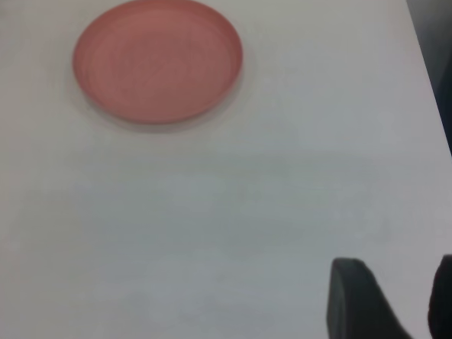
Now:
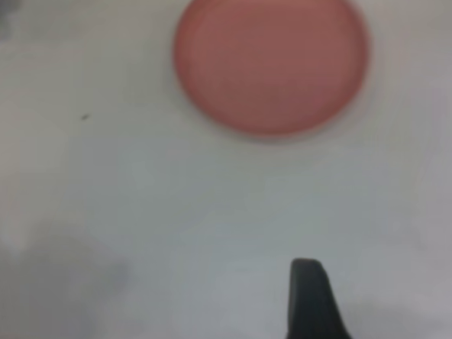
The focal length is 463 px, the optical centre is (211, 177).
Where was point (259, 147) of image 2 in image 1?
[149, 137]
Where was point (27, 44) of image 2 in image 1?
out of view
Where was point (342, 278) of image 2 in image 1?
[230, 231]
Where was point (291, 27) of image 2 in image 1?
[169, 48]
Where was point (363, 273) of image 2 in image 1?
[248, 225]
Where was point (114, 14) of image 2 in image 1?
[12, 46]
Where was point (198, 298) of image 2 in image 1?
[97, 268]
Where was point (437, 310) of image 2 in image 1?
[313, 246]
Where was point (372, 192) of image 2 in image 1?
[248, 162]
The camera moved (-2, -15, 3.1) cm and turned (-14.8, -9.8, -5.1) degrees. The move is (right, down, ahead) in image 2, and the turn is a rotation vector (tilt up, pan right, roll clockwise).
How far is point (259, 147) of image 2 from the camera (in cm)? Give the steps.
Same point in image 1: (149, 137)
Lens distortion: small
Corrected for the turn = (149, 137) rotated by (14.8, 9.8, 5.1) degrees = (237, 9)
Disparity in y = 9 - 147 = -138 px
Pixels from centre = 9 - 177 = -168 px
Depth = (focal length * move down - pixels from centre * move ahead) / disparity = (463 * (-15) - (-168) * 3.1) / (-138) = (-6945 - (-520.8)) / (-138) = -6424.2 / (-138) = 46.6 cm
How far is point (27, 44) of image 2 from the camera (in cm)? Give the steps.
Same point in image 1: out of view, so can't triangulate
Depth by eye: about 53.8 cm
